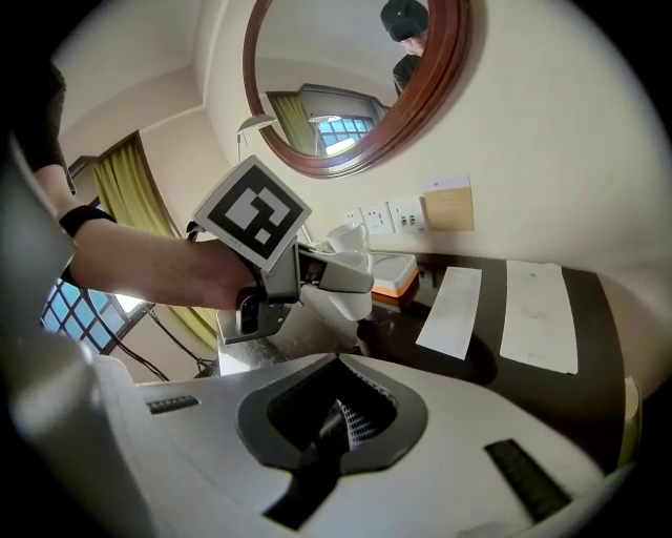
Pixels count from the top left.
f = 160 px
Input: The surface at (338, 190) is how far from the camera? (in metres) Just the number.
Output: 0.476
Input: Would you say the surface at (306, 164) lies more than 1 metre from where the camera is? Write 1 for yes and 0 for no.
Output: 0
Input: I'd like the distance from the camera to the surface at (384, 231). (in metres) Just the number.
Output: 0.444
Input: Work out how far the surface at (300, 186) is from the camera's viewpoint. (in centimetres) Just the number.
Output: 59.6
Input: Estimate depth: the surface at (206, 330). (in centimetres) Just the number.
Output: 107.4
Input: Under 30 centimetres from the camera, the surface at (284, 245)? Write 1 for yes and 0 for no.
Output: 1
